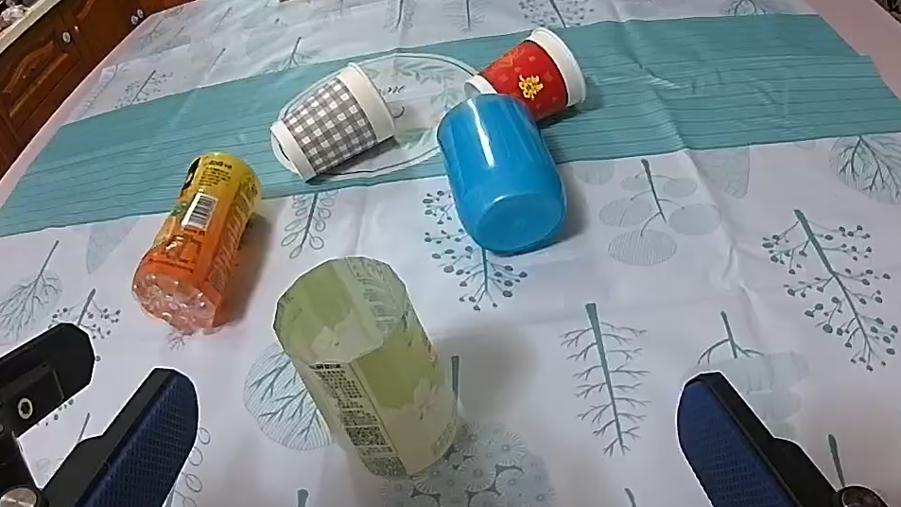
After a quarter turn clockwise of the image, which of the blue cup at [504, 174] or the red cup at [532, 79] lies closer to the right edge?
=> The red cup.
To make the orange bottle-like cup at [201, 242] bump the red cup at [532, 79] by a sideways shove, should the shove go leftward or rightward, as the camera sees it?
=> Rightward.
If a vertical crop line were drawn between the orange bottle-like cup at [201, 242] and the pale green cup at [376, 363], which side, left or right, should you keep to retain the orange bottle-like cup at [201, 242]?
=> Left.
In a mirror-image copy of this picture, where would the red cup at [532, 79] be relative to the grey checked cup at [336, 129]: left or right?
=> Left.
Suppose the image is rotated 180 degrees. Which of the blue cup at [504, 174] or the red cup at [532, 79] would end up nearer the bottom edge?
=> The red cup.
